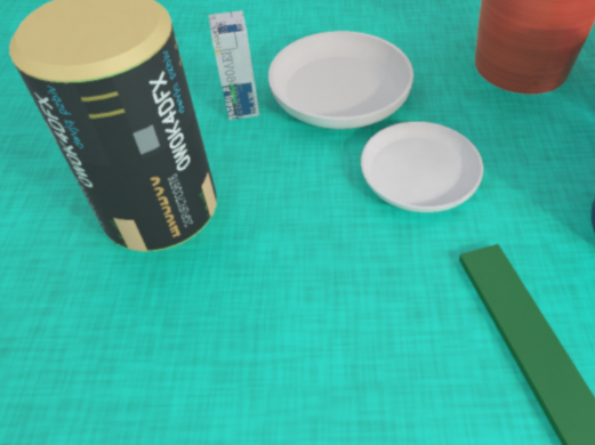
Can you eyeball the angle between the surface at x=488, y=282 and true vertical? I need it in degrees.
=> 90 deg
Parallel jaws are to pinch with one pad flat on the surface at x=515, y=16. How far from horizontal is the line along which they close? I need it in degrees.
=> 3 deg
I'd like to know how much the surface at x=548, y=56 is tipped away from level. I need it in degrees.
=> 86 deg
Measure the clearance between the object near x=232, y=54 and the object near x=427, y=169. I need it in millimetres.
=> 82 mm
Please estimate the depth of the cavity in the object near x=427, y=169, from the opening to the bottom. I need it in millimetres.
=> 8 mm
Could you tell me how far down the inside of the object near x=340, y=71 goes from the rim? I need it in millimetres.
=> 15 mm
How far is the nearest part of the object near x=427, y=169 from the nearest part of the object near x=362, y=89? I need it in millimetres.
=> 10 mm
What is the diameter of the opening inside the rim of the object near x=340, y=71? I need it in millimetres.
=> 95 mm
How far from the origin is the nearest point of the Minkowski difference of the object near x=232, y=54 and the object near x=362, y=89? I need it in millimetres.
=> 10 mm
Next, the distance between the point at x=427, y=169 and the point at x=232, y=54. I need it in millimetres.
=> 138 mm
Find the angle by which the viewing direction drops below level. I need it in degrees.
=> 51 deg
